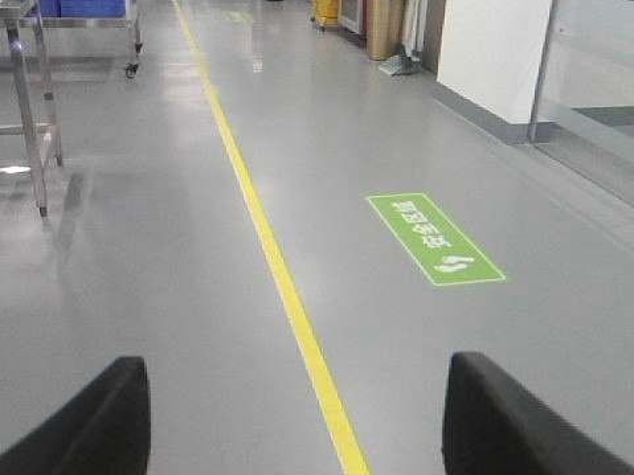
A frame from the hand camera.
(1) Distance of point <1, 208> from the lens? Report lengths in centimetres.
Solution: 253.5
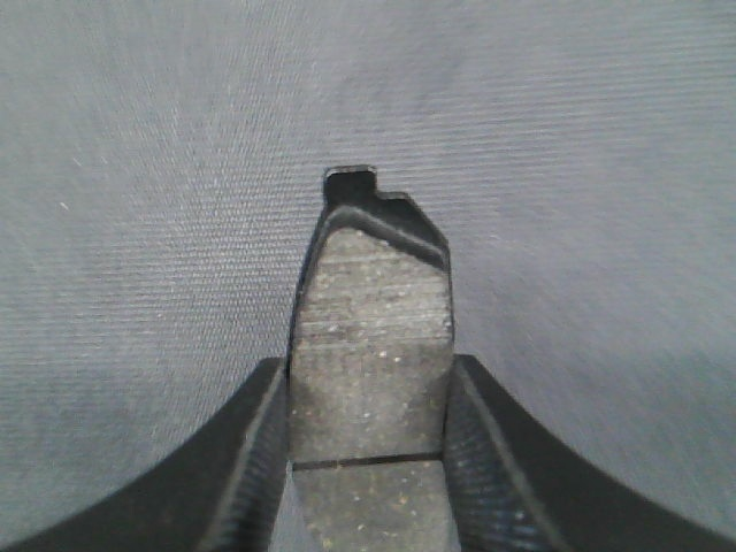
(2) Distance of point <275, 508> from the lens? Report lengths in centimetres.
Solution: 10.3
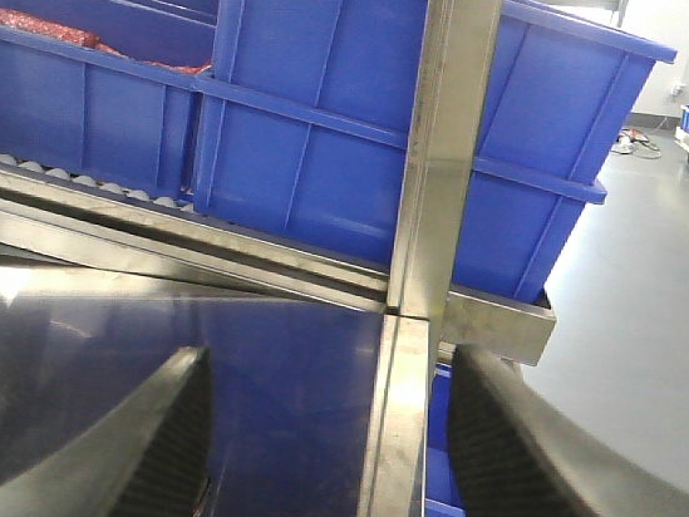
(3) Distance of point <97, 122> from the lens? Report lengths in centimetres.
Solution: 77.4
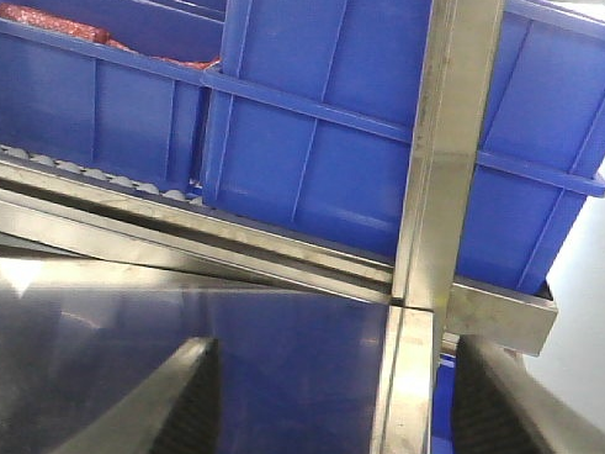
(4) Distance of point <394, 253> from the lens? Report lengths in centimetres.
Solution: 67.7
